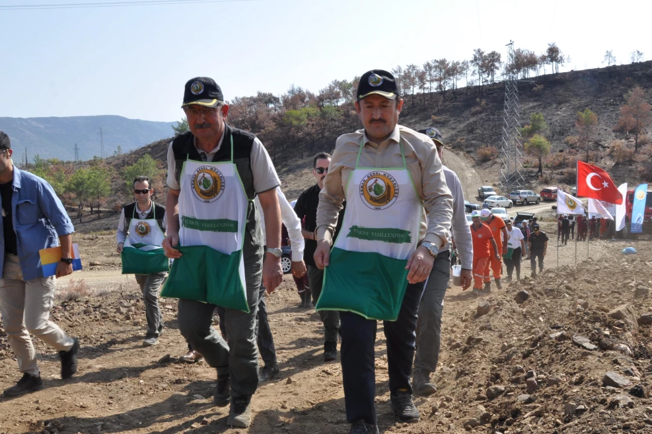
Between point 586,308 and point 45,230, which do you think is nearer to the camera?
point 45,230

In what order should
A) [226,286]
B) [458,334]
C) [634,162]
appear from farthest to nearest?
[634,162] → [458,334] → [226,286]

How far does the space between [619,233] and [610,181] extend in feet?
40.7

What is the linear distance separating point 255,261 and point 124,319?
191 inches

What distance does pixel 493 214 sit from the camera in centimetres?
1251

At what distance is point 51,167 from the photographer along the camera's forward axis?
8079 centimetres

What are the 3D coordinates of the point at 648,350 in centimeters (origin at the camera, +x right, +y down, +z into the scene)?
(226, 94, 456)

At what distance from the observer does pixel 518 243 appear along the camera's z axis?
1397cm

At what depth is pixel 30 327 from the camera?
4985mm

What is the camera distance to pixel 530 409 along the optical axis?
3950 millimetres

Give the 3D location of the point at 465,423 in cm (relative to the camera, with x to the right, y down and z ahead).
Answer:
(87, 128, 410)

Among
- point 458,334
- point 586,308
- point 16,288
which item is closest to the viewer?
point 16,288

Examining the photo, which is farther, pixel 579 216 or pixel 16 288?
pixel 579 216

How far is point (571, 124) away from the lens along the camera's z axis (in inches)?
2711

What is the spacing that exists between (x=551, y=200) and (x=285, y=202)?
47689 mm

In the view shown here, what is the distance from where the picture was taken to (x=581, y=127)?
6168 cm

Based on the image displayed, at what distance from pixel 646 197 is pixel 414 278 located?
24888mm

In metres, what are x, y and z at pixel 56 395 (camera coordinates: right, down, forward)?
(-2.01, 1.33, 5.01)

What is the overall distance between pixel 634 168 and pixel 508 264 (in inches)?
1815

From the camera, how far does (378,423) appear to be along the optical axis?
169 inches

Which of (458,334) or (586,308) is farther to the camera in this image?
(458,334)

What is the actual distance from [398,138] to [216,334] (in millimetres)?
1748

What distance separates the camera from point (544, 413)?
3.76m
